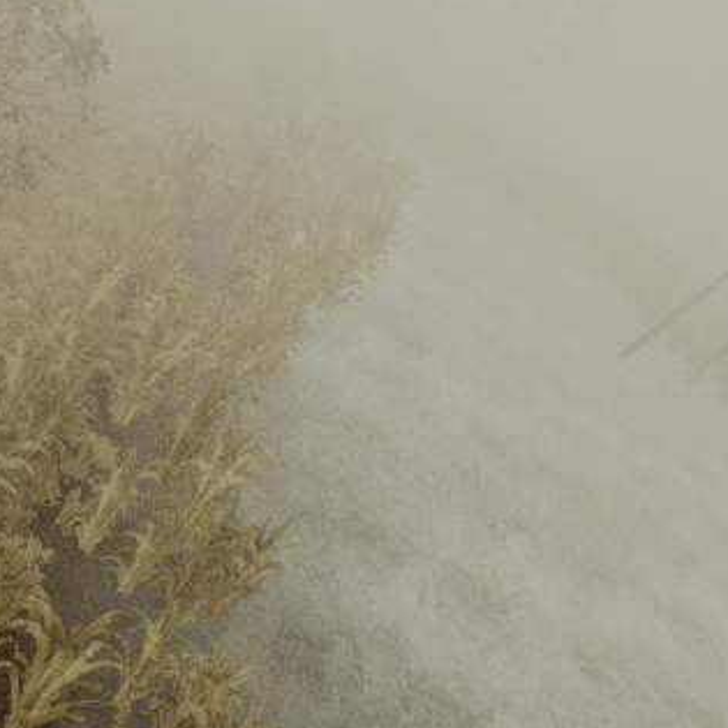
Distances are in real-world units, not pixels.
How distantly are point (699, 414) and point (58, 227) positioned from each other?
1996 cm

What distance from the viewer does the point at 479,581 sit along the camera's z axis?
451 inches

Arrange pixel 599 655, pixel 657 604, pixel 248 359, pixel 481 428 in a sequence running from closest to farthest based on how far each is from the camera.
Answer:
1. pixel 248 359
2. pixel 599 655
3. pixel 657 604
4. pixel 481 428

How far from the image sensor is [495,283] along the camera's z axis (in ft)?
75.4

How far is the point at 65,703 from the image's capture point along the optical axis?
6.39 meters

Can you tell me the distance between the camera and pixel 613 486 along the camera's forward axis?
16.5 meters

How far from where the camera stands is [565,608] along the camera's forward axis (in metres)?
12.1

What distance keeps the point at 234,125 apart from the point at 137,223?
8527 mm

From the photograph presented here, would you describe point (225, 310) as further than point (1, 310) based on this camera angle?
Yes

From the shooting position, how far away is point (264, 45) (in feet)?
97.5

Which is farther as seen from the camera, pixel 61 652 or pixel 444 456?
pixel 444 456

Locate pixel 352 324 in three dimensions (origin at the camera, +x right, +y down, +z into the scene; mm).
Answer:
(-178, -855, 15711)

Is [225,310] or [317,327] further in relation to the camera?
[317,327]

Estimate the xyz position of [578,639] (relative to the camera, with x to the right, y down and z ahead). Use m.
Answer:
(3.47, 4.37, 11.67)

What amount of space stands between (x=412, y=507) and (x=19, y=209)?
310 inches

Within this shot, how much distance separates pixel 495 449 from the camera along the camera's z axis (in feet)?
49.0

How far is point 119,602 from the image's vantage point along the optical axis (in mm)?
8073

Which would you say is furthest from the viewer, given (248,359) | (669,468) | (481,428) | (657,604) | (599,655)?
(669,468)

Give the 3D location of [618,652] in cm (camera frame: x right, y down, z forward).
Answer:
(421, 472, 1194)

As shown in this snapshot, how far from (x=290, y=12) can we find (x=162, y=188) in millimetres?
21418

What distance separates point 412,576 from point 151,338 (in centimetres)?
494

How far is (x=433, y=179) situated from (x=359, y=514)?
1976 cm
